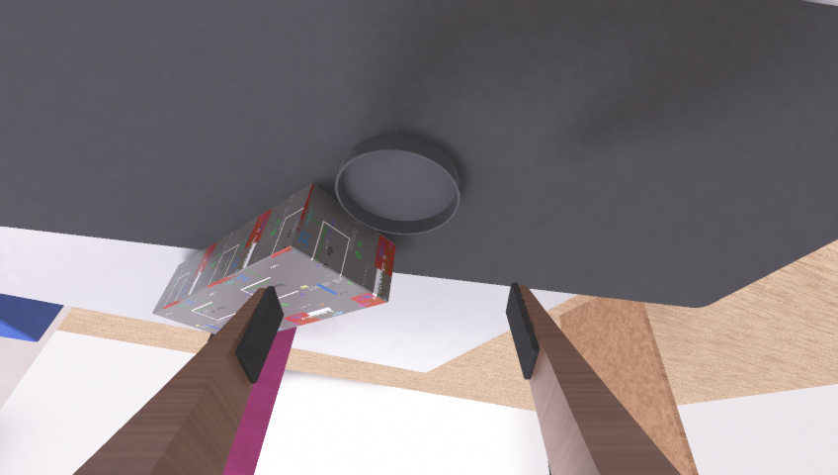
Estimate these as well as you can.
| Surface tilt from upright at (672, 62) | 90° |
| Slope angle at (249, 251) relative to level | 90° |
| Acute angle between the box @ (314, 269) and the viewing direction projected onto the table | 49° |
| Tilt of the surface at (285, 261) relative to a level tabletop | 0° |
